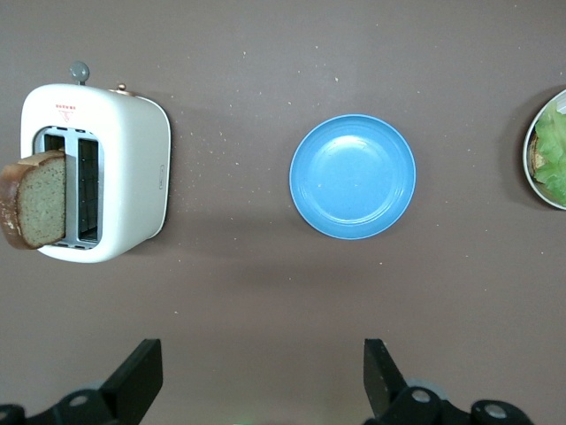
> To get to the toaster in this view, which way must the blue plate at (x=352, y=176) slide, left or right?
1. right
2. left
2
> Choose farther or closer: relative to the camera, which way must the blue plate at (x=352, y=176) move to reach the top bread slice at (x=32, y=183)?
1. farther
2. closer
2
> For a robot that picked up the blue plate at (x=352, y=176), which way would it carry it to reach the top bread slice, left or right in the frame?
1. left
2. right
1
